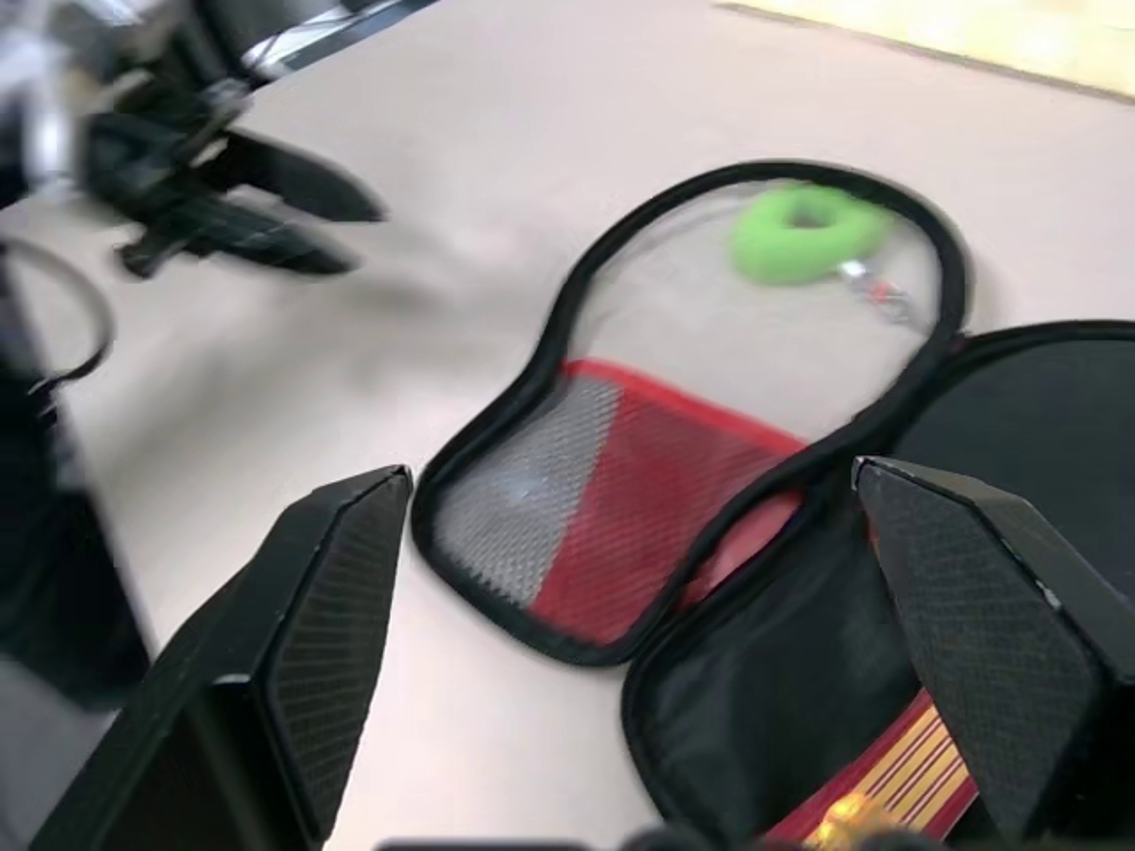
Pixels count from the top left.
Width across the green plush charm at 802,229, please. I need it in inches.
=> Approx. 2.9 in.
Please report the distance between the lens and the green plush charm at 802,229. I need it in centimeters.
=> Approx. 33.6 cm.
